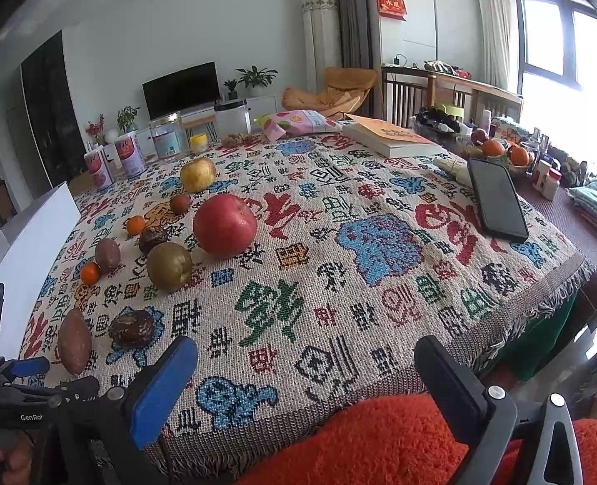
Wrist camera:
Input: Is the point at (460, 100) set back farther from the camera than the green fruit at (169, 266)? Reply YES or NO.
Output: YES
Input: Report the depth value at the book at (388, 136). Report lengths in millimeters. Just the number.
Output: 465
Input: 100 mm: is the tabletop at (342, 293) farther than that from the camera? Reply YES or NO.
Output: YES
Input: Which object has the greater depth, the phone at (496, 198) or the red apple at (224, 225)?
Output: phone
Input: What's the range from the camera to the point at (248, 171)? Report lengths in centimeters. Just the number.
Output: 46
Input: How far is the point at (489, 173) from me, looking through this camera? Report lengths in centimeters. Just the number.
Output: 32
